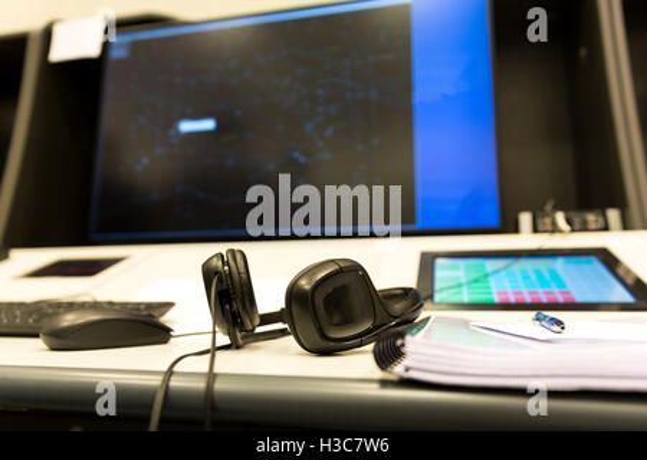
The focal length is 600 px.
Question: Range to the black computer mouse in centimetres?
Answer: 56.2

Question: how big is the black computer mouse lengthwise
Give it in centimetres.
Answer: 12.2

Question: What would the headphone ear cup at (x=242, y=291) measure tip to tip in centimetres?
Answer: 7.3

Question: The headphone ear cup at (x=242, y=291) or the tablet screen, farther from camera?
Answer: tablet screen

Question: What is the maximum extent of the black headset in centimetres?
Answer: 18.1

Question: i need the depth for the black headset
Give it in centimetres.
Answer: 48.9

